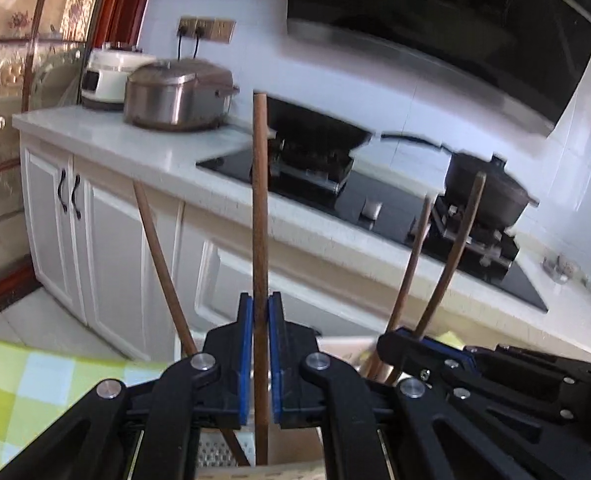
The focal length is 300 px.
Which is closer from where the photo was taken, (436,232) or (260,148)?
(260,148)

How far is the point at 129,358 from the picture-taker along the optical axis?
0.905 meters

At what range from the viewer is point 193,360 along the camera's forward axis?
3.05 inches

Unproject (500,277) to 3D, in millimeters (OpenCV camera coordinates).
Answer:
(431, 82, 527)

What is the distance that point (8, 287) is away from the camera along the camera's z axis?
882mm

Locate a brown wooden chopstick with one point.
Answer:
(261,224)

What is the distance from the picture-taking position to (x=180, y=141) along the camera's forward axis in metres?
0.703

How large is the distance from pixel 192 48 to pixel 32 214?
2.865ft

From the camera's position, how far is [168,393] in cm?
6.4

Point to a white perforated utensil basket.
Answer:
(220, 449)

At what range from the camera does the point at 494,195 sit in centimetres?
55.1

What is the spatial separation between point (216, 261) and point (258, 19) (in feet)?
2.875

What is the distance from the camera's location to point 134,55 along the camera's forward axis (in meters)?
0.805

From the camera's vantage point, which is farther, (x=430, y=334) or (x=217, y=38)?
(x=217, y=38)

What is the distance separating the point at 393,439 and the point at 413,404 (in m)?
0.012

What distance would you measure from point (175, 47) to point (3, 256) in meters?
1.202

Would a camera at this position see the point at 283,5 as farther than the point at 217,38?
No

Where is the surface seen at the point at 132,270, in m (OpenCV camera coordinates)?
(-0.402, 0.080, 0.676)

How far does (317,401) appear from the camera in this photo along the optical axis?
73 mm
